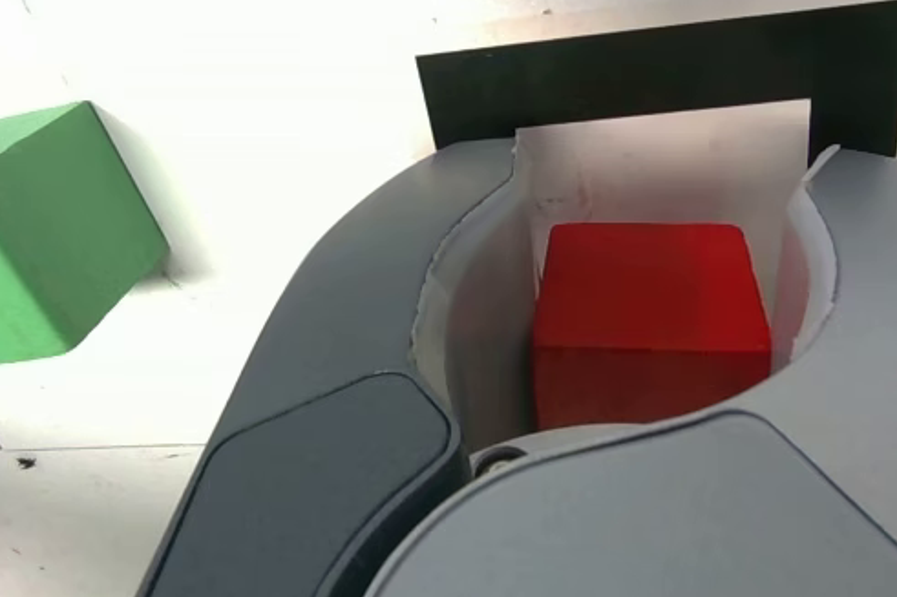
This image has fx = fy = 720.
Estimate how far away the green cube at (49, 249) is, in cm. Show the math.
True size ≈ 5.1 cm
Endpoints: (30, 114), (64, 350)
Size in pixels = sqrt((64 - 30)^2 + (350 - 114)^2) = 238 px
Distance = focal length * true size / size in pixels = 720 * 5.1 / 238 = 15.4 cm
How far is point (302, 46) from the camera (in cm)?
14.8
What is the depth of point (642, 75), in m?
0.14
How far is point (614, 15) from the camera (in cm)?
14.0
